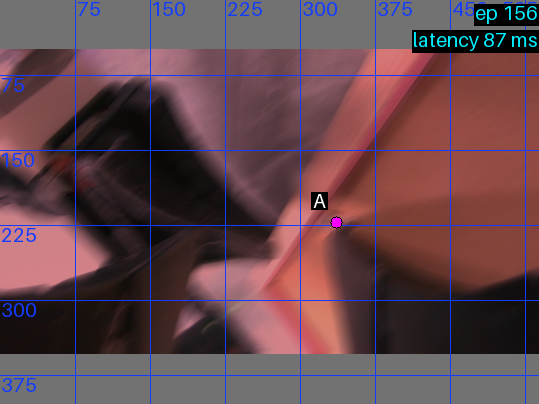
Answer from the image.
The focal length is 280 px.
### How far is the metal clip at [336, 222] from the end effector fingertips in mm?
About 40 millimeters.

